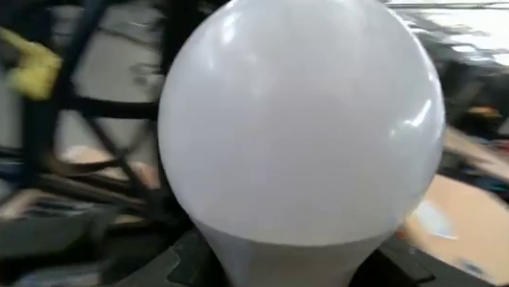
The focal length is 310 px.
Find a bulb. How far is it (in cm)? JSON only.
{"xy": [302, 109], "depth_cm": 5.3}
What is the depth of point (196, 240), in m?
0.08
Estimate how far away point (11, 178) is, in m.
0.55
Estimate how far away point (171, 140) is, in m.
0.06
